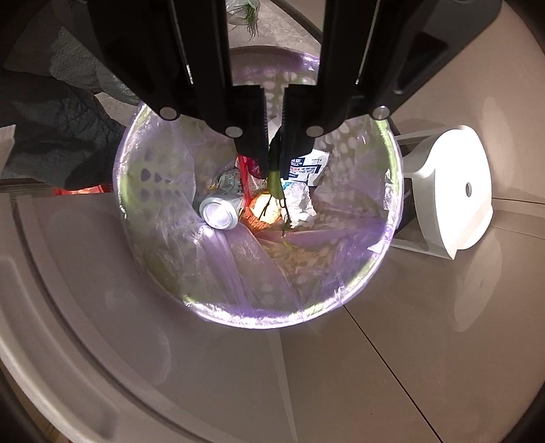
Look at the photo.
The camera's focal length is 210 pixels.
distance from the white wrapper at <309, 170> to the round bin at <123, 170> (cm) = 26.1
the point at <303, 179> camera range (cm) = 35.6
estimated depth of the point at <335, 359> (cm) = 37.4
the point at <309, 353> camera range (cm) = 43.2
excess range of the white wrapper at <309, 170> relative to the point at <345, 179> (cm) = 7.9
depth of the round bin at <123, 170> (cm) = 14.1
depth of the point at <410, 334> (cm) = 30.8
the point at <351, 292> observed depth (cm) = 17.7
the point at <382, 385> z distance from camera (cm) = 24.6
